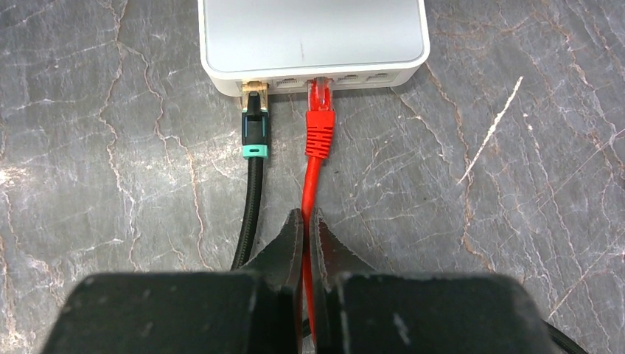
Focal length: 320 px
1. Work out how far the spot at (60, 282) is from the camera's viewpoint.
0.146 m from the camera.
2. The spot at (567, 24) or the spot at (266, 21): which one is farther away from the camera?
It would be the spot at (567, 24).
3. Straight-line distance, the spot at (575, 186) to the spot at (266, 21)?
It's about 0.176 m.
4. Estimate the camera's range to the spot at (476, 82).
Looks like 0.168 m.
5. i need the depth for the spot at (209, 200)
About 0.154 m from the camera.
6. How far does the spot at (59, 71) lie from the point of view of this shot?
Its depth is about 0.157 m.
